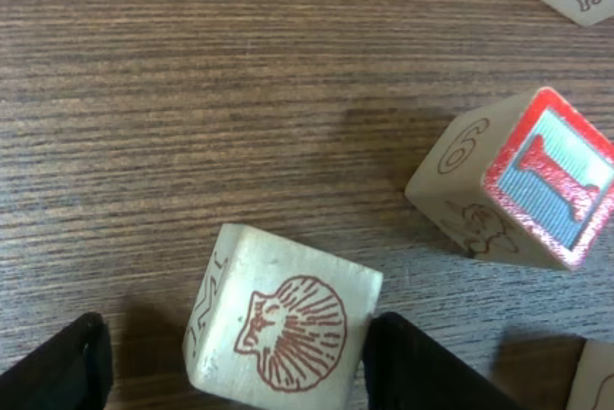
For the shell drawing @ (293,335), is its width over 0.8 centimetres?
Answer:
Yes
